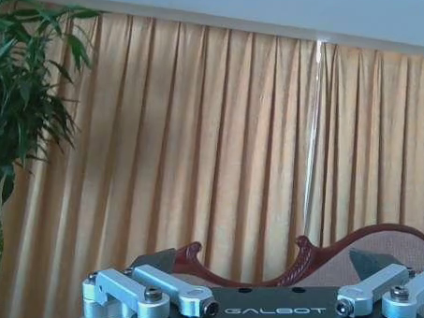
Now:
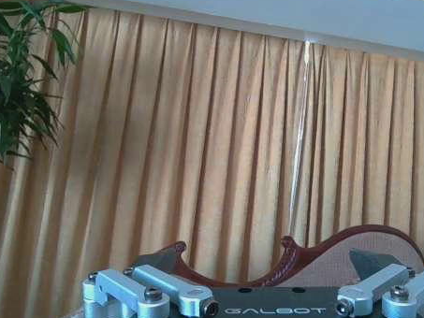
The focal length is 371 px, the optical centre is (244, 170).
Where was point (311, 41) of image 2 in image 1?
[322, 41]
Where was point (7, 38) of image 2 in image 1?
[24, 45]
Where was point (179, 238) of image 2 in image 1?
[194, 238]
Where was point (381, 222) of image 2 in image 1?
[396, 221]
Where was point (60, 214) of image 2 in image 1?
[77, 216]
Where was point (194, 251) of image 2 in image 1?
[209, 251]
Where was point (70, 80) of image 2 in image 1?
[85, 84]
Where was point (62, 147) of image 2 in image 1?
[78, 150]
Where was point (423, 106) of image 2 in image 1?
out of view
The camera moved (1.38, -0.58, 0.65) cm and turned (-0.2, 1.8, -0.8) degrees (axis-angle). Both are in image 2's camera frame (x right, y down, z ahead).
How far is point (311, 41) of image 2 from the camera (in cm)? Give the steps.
Same point in image 1: (322, 41)
Lens distortion: small
Without the rotation = (322, 41) rotated by (0.2, -1.8, 0.8) degrees = (312, 41)
Disparity in x = 312 - 311 = 1 px, too small to triangulate
Estimated depth ≈ 266.6 cm
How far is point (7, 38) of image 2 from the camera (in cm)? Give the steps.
Same point in image 1: (24, 45)
Lens distortion: small
Without the rotation = (24, 45) rotated by (0.2, -1.8, 0.8) degrees = (9, 38)
Disparity in x = 9 - 7 = 2 px, too small to triangulate
Estimated depth ≈ 185.9 cm
